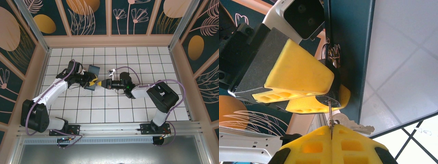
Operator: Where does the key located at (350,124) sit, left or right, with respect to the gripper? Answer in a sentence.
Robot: To grasp the key located at (350,124), the jaws have to slide right.
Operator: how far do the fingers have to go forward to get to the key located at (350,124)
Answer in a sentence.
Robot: Along the tool axis, the key located at (350,124) sits beyond the tool tip by 0.008 m.
